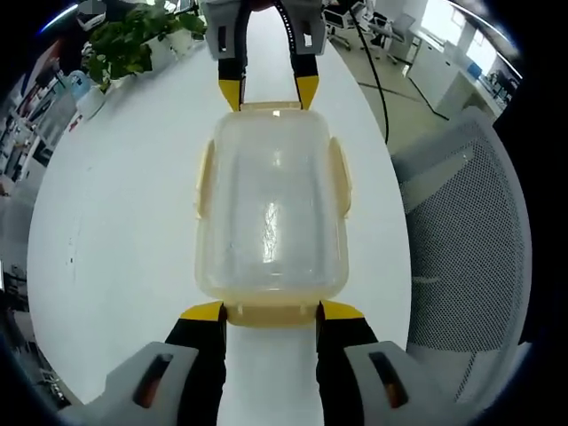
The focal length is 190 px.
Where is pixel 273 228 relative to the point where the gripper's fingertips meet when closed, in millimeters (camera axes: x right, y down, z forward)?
(-3, -37, 64)

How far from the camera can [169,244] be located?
0.686 ft

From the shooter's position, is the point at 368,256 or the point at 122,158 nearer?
the point at 368,256

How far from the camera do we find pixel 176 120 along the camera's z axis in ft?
0.910

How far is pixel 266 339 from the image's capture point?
0.577ft

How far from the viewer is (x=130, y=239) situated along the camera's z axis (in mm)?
210

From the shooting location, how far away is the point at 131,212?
0.730 feet

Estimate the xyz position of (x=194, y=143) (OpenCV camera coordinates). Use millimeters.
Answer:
(-131, -111, 257)

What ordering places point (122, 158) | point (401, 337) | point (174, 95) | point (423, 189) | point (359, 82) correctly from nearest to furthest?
point (401, 337), point (423, 189), point (122, 158), point (174, 95), point (359, 82)

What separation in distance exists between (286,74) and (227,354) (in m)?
0.488

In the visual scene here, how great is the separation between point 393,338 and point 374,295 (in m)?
0.074

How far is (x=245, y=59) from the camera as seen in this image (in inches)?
5.08

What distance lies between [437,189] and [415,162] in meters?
0.052

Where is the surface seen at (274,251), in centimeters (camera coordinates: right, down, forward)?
(-0.5, 3.6, 18.1)

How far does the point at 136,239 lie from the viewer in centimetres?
21.0

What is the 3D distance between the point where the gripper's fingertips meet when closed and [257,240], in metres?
0.068

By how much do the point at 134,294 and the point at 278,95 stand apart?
1.294ft

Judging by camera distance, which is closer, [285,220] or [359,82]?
[285,220]

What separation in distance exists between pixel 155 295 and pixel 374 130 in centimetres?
41.4

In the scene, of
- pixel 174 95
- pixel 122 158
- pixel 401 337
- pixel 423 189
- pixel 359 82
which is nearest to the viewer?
pixel 401 337

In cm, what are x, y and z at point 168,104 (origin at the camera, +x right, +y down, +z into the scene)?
(-23.5, -23.4, 29.7)

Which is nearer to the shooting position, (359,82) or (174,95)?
(174,95)

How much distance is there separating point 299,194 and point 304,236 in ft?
0.145

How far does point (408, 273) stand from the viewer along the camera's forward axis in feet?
0.644

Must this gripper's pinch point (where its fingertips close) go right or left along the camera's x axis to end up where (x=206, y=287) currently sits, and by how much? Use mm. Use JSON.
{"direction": "left", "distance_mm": 73}

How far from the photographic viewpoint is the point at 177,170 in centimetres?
24.2

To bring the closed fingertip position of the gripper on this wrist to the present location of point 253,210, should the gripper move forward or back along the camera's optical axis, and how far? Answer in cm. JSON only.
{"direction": "forward", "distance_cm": 6.8}
